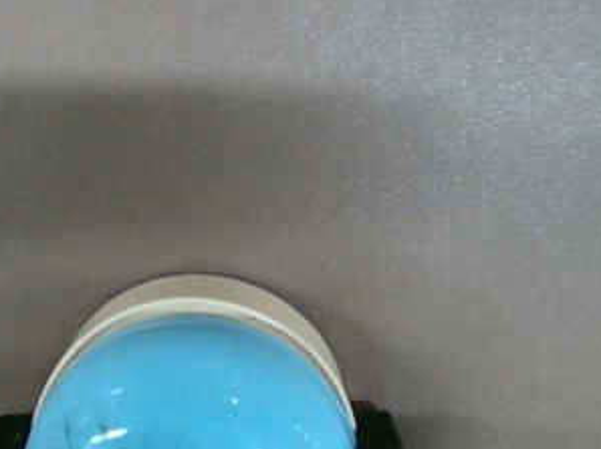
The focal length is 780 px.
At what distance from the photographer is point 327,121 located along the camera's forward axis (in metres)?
0.15

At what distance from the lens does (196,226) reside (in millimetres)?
150

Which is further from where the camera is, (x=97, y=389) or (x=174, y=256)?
(x=174, y=256)

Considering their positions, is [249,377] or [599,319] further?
[599,319]

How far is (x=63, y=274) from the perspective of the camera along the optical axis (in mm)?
151

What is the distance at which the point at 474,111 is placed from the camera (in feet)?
0.49

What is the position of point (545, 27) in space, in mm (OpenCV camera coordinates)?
(46, -37, 148)

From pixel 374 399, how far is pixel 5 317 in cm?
7.4

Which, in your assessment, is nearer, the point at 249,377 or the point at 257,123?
the point at 249,377

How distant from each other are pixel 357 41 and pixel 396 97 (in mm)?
13

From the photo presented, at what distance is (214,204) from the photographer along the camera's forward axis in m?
0.15

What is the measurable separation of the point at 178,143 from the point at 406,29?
0.159 ft

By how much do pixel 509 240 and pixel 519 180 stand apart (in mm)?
12

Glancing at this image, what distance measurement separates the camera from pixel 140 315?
0.458 ft

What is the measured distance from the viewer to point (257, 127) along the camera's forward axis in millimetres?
148

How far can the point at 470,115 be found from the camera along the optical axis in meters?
0.15

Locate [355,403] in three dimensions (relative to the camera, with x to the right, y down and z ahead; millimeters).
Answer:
(10, 35, 156)

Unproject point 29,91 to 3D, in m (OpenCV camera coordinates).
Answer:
(-0.052, -0.026, 0.146)

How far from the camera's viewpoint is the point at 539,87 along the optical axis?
5.87 inches

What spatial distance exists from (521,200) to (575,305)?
0.02m
